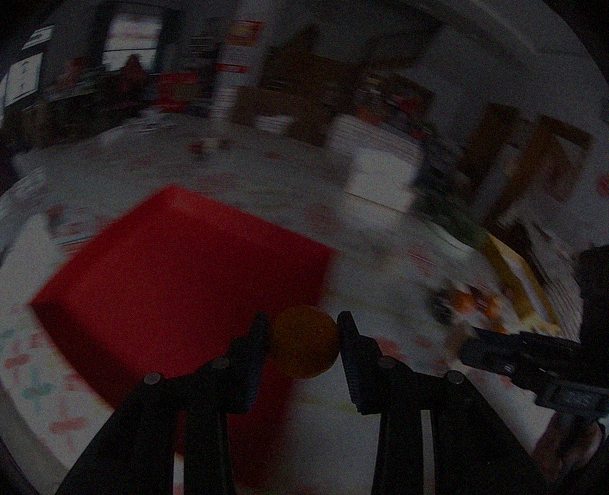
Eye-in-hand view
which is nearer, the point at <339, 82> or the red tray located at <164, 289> The red tray located at <164, 289>.
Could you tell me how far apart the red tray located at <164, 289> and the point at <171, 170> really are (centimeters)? 27 cm.
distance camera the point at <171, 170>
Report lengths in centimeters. 35 cm.
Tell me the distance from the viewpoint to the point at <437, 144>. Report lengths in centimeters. 315 cm.
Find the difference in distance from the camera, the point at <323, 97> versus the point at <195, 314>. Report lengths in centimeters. 275 cm.
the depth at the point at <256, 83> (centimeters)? 216 cm.
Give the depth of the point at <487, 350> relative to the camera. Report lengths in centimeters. 12 cm.
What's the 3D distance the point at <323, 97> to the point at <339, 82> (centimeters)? 65 cm.
